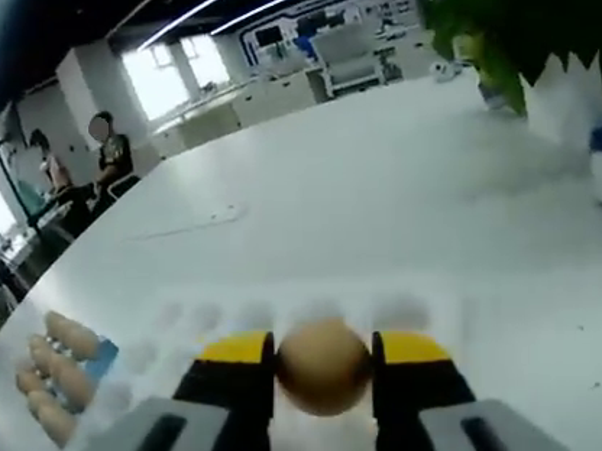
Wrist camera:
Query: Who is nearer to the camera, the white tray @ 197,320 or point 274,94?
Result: white tray @ 197,320
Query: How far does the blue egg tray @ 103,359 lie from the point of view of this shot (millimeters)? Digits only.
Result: 254
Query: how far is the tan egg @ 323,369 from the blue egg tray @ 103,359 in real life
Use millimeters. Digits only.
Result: 289
